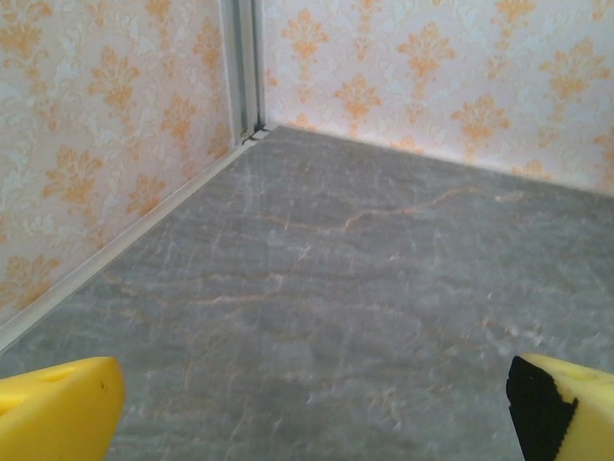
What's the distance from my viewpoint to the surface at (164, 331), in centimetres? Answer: Approximately 25.3 cm.
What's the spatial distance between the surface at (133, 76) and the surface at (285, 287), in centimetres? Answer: Approximately 24.7 cm.
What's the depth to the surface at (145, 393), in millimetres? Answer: Approximately 219 mm.
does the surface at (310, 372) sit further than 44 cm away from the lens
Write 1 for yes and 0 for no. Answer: 0
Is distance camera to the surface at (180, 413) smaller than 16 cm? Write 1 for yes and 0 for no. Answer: 0
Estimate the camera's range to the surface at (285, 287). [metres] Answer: Approximately 0.284 m.
